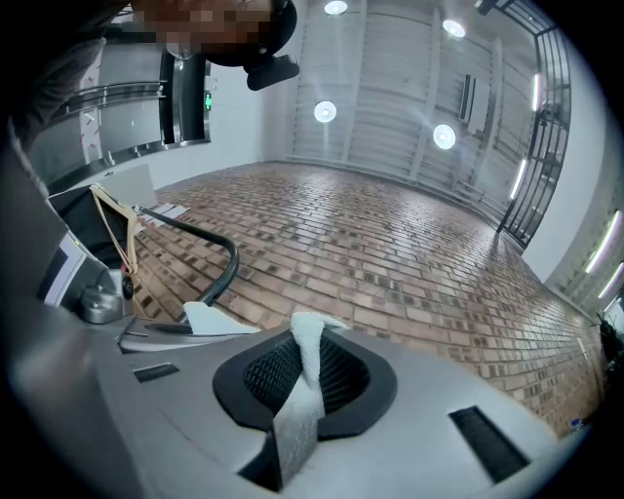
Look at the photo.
**Question:** Need the closer of pixel [236, 172] and the rail at [233, 257] to the camera. If it isn't there, say "unknown".
**Answer:** The rail at [233, 257].

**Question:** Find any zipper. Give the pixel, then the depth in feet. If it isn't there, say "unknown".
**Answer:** unknown

